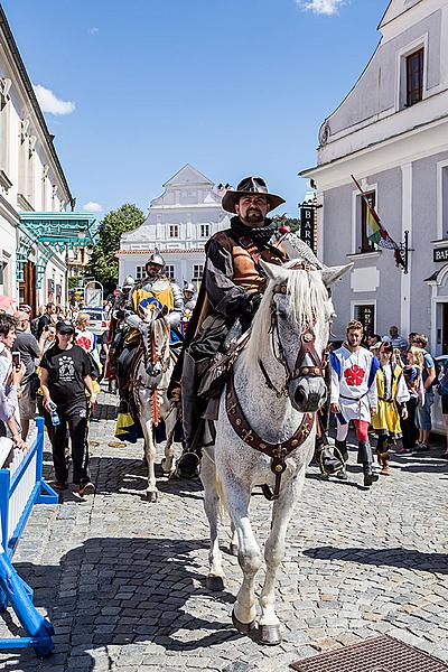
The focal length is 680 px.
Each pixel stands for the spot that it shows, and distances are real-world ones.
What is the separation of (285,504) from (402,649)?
44.5 inches

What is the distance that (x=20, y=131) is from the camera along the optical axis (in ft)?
66.0

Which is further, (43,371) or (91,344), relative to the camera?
(91,344)

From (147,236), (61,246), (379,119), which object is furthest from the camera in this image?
(147,236)

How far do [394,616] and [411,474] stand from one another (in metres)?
5.03

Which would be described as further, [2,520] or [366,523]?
[366,523]

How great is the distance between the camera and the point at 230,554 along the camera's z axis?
5719mm

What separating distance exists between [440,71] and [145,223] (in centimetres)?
4002

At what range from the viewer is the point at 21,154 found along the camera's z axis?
21.1 metres

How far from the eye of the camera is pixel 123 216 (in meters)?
64.2

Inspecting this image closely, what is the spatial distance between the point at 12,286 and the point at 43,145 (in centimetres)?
973

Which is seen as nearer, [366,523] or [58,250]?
[366,523]

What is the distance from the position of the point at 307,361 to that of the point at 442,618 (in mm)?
2396

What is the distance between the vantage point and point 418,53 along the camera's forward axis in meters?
16.0

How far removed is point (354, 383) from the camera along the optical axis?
902cm

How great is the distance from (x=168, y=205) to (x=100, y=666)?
5049cm

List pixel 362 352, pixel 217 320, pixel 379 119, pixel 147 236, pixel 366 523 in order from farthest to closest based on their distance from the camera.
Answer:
pixel 147 236
pixel 379 119
pixel 362 352
pixel 366 523
pixel 217 320

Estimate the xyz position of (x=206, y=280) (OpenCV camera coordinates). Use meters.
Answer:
(-0.11, -0.37, 4.49)

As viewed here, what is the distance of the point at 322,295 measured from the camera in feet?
11.4

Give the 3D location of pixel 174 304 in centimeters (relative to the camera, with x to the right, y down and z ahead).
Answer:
(-62, -40, 850)

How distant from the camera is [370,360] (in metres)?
9.22

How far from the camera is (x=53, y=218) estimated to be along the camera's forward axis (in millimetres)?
19562

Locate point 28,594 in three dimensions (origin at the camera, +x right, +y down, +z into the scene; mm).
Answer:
(-1313, 1734, 4566)
